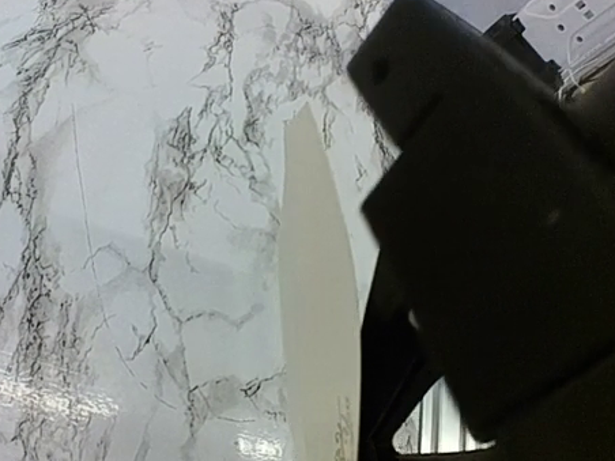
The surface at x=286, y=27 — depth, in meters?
0.413
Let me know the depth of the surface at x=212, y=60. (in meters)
0.356
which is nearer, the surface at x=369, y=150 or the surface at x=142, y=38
surface at x=142, y=38
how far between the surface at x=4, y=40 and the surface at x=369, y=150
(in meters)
0.315
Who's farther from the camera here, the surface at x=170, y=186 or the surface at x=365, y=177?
surface at x=365, y=177
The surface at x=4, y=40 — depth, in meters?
0.279
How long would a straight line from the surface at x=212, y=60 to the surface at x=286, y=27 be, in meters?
0.097
